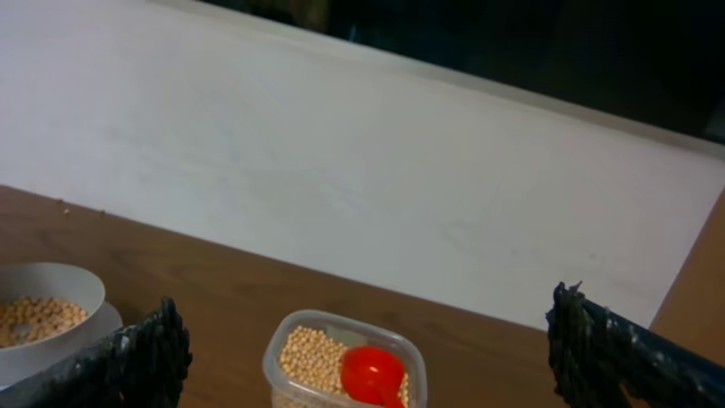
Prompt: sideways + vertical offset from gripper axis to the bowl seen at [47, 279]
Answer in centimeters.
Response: Left 30.9 cm / down 14.7 cm

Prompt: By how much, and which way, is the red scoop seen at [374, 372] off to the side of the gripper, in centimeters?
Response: Right 1.5 cm

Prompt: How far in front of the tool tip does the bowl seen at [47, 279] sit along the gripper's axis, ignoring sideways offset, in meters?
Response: Roughly 0.220 m

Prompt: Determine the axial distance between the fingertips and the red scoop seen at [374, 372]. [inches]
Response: Roughly 7.8 in

